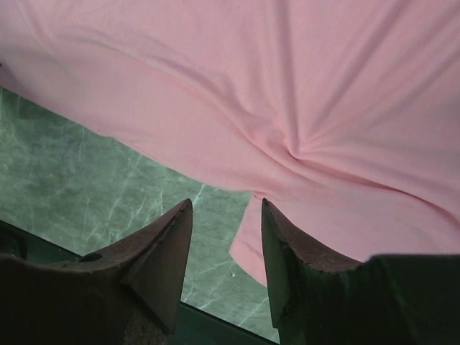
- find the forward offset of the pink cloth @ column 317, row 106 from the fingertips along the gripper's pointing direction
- Still 106 mm.
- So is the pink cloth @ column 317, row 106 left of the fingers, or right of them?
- Right, as far as I can tell.
